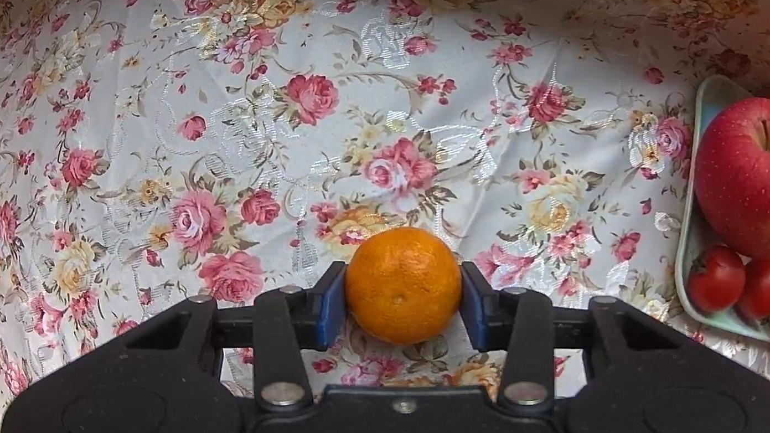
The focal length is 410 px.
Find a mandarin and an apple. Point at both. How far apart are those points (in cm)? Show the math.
Mandarin: at (403, 275), depth ≈ 12.9 cm
Apple: at (760, 173), depth ≈ 12.8 cm
Gap in the image plane ≈ 15.6 cm
Depth gap = 12.9 - 12.8 = 0.1 cm
Straight-line distance = √(gap in the image plane² + depth gap²) = √(15.6² + 0.1²) = 15.6 cm
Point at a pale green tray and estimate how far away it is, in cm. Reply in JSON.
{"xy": [717, 90], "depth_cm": 19.6}
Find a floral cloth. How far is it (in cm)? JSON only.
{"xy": [247, 45], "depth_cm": 19.1}
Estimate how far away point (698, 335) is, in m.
0.171
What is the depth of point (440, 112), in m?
0.187
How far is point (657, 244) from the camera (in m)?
0.182
